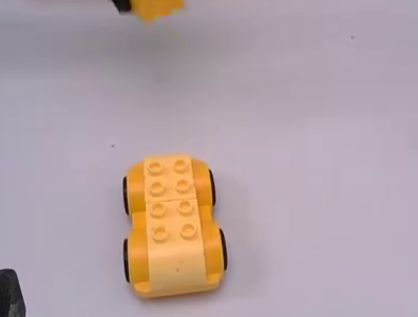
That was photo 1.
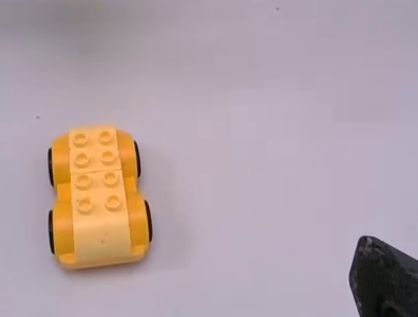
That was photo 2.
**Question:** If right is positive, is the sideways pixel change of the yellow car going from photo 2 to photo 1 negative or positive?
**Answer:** positive

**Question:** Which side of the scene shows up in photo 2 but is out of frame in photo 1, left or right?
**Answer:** right

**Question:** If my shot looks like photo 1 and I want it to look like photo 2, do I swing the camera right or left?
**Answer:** right

